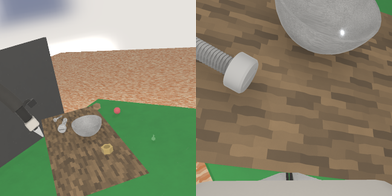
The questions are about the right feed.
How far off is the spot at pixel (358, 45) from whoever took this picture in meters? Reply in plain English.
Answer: Roughly 0.188 metres from the viewpoint.
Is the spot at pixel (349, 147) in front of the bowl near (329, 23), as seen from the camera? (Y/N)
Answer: Y
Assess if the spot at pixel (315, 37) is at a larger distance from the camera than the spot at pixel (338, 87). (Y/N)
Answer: N
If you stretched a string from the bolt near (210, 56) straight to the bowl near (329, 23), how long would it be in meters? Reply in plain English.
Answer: They're about 0.182 metres apart.
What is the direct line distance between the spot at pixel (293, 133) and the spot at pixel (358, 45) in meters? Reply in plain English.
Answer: About 0.120 metres apart.
